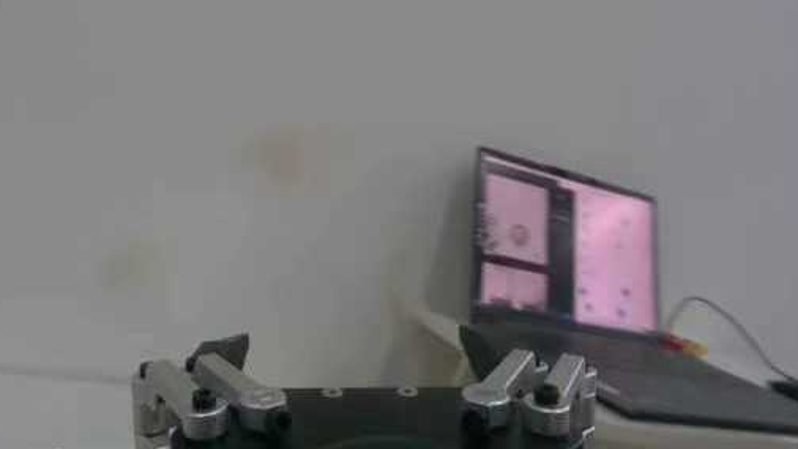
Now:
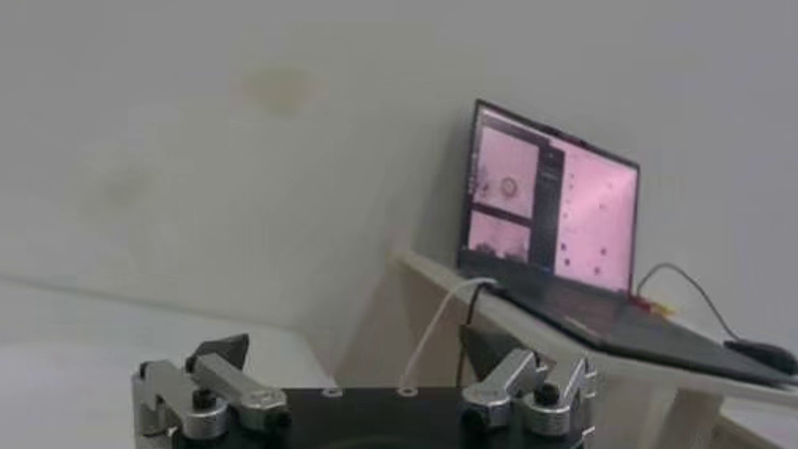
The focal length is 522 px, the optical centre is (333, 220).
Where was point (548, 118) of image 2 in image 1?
[553, 160]
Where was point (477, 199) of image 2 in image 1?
[487, 250]
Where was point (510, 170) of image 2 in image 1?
[519, 217]
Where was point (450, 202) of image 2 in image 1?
[459, 256]
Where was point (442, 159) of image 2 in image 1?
[448, 210]
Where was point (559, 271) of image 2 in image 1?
[580, 318]
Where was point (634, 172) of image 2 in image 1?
[650, 206]
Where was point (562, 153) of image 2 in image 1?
[571, 193]
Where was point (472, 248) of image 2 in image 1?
[486, 301]
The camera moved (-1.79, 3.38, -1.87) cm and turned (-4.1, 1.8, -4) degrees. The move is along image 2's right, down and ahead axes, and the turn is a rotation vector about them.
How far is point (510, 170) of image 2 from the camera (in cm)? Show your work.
Match in image 1: (519, 217)
Lens distortion: small
Corrected for the turn = (519, 217) rotated by (4.1, -1.8, 4) degrees = (502, 192)
Parallax in y = 192 - 170 = 22 px
Pixels from centre = 192 - 220 = -28 px
Depth = (focal length * move down - pixels from centre * move ahead) / parallax = (522 * 3.38 - (-28) * (-1.87)) / 22 = (1764.36 - 52.36) / 22 = 1712 / 22 = 77.8 cm
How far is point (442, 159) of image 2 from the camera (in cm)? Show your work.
Match in image 1: (448, 210)
Lens distortion: small
Corrected for the turn = (448, 210) rotated by (4.1, -1.8, 4) degrees = (433, 180)
Parallax in y = 180 - 159 = 21 px
Pixels from centre = 180 - 220 = -40 px
Depth = (focal length * move down - pixels from centre * move ahead) / parallax = (522 * 3.38 - (-40) * (-1.87)) / 21 = (1764.36 - 74.8) / 21 = 1689.56 / 21 = 80.5 cm
